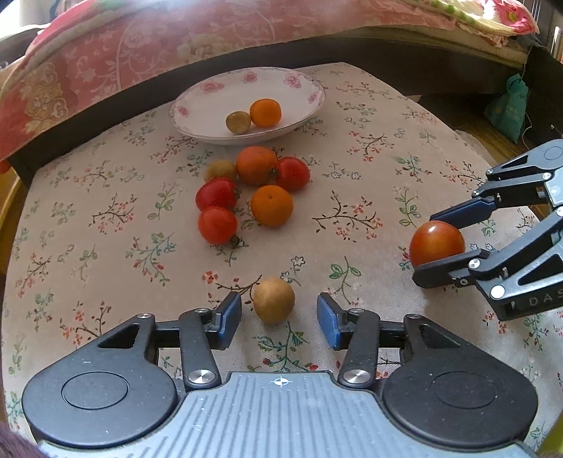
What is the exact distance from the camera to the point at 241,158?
8.48 inches

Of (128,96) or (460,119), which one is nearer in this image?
(128,96)

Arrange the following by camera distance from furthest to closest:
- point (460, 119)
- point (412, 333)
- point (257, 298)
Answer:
point (460, 119)
point (257, 298)
point (412, 333)

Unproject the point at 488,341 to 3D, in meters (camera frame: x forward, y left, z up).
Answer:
(0.139, -0.153, -0.077)

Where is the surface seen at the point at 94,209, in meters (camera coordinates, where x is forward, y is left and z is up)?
(0.223, 0.195, 0.030)

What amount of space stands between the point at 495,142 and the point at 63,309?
4.195 ft

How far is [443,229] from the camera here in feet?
0.488

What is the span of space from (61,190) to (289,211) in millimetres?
293

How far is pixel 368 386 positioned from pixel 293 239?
14.8 centimetres

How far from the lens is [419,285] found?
15.8 cm

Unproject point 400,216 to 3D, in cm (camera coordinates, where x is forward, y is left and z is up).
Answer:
(20.6, -10.1, 1.9)

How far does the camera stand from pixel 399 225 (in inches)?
7.89

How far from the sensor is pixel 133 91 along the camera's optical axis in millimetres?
296

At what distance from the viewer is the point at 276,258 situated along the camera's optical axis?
0.617 ft

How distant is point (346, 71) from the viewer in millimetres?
368

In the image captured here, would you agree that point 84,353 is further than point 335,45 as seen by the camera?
No

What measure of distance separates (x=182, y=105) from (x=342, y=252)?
25.7 centimetres

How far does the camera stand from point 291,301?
153 mm

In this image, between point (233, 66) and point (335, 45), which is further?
point (335, 45)

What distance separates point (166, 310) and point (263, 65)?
0.382 metres

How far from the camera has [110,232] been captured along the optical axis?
0.205 metres

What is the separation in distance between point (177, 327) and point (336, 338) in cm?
6.5

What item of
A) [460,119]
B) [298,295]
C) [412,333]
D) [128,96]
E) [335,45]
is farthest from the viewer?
[460,119]
